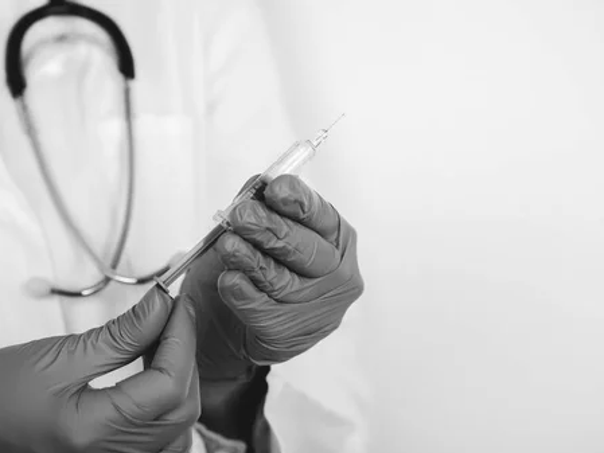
the syringe span (mm): 135
the syringe range from camera (mm): 438
